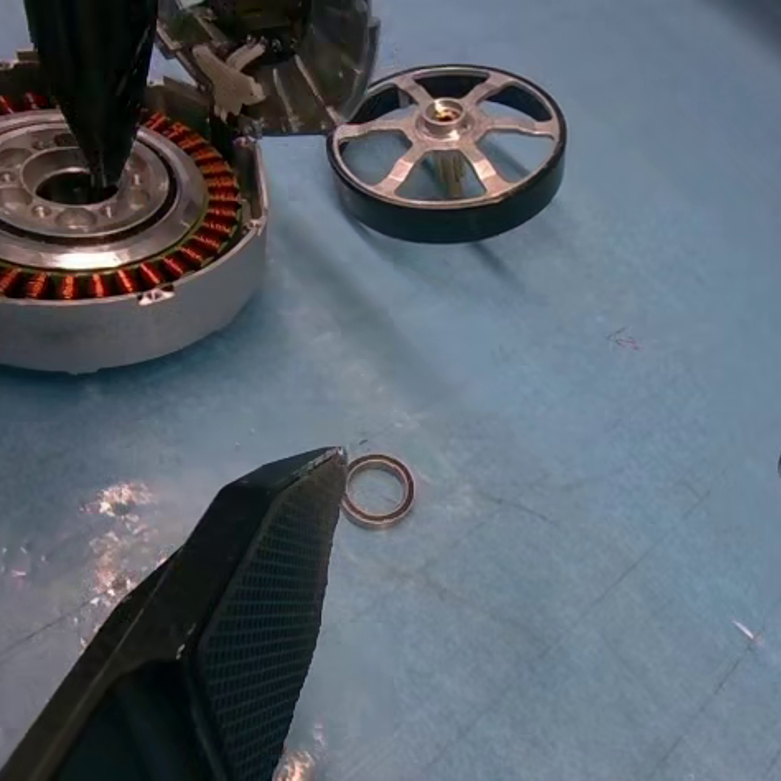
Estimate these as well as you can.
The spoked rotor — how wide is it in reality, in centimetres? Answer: 8.2 centimeters
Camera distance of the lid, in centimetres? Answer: 16.6 centimeters
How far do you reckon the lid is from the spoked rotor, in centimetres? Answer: 6.7 centimeters
